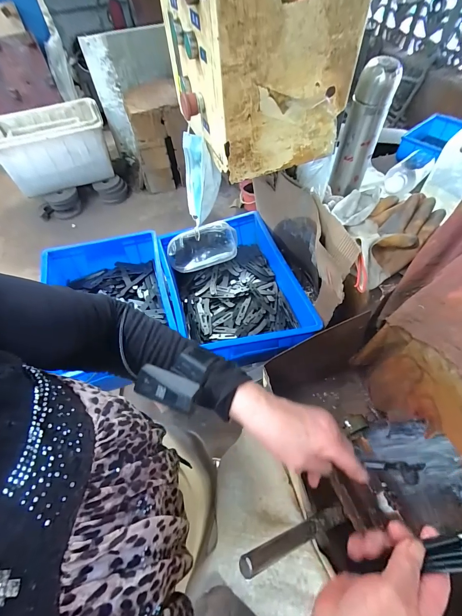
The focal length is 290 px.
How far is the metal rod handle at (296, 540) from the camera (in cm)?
34.7
